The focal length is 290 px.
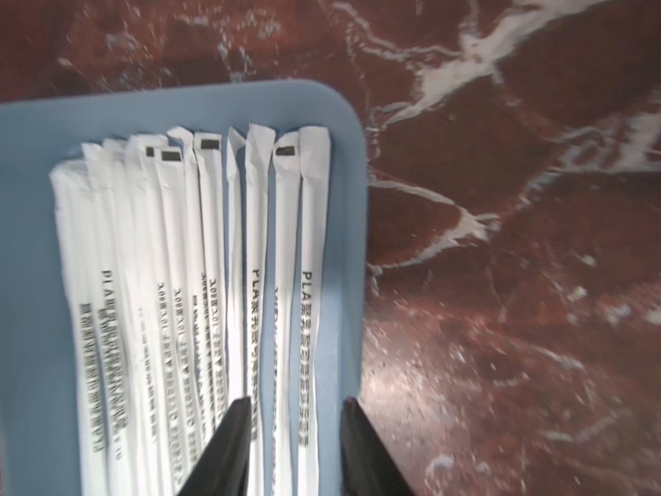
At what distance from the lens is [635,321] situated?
155 mm

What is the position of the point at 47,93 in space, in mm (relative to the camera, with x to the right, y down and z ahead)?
(-178, -90, 159)

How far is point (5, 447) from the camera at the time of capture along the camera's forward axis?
0.139m

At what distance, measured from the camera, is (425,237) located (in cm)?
15.6

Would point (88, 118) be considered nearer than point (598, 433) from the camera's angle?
Yes

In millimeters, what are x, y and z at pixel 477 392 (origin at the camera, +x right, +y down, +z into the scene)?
(74, 70, 162)

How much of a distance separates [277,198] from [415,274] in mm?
80

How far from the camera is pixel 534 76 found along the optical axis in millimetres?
148

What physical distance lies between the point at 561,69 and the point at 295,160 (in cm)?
12.7

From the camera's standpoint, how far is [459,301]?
0.158m

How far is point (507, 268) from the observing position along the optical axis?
156 mm

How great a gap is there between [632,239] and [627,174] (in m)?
0.028

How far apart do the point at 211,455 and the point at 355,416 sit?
0.039 m

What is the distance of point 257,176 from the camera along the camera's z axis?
14.9 cm

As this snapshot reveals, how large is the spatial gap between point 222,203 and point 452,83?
12.8cm

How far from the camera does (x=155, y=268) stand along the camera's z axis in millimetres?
155

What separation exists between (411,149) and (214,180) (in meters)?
0.104

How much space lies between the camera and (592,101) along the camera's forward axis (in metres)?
0.147

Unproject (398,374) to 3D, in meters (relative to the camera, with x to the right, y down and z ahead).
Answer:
(0.035, 0.064, 0.163)

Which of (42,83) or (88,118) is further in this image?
(42,83)

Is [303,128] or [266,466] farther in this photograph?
[266,466]
